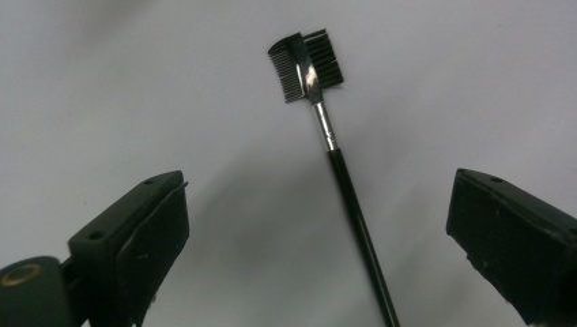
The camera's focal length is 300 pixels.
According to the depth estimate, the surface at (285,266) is 12.7 centimetres from the camera.
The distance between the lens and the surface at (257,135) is 12.4 centimetres.
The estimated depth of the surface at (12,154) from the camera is 12.0 centimetres.
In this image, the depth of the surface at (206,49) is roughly 12.1 centimetres.
